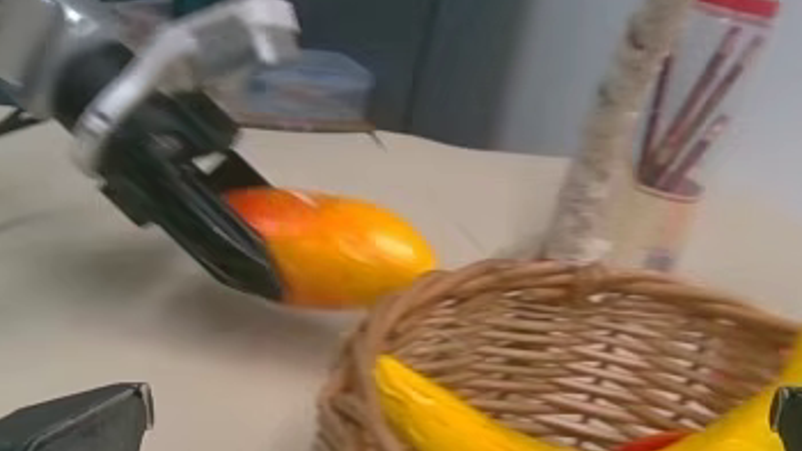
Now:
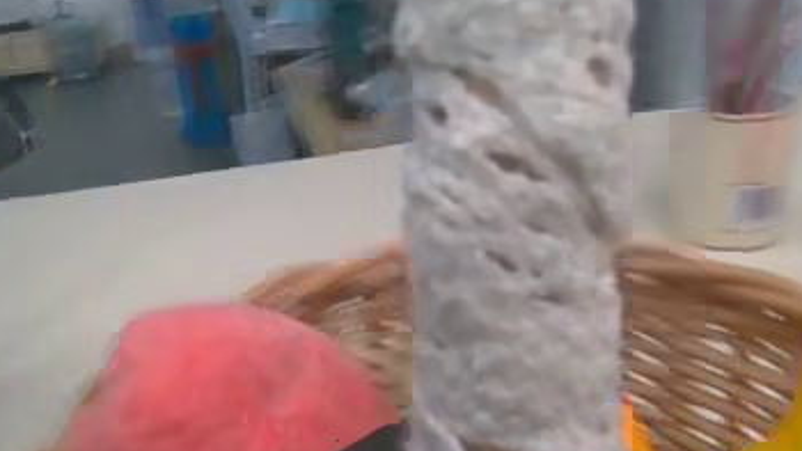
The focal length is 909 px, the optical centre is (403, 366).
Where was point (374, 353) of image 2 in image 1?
[473, 349]
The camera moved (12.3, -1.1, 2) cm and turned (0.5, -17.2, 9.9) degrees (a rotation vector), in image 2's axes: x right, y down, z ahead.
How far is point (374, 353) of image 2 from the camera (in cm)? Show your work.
Same point in image 1: (473, 349)
Lens distortion: small
Corrected for the turn = (473, 349) rotated by (-0.5, 17.2, -9.9) degrees = (758, 319)
Shift in x = 758 - 374 = 384 px
Pixels from centre = 758 - 403 = 355 px
Depth = (focal length × move right - pixels from centre × move ahead) / shift = (909 × 12.3 - 355 × 2) / 384 = (11180.7 - 710) / 384 = 10470.7 / 384 = 27.3 cm
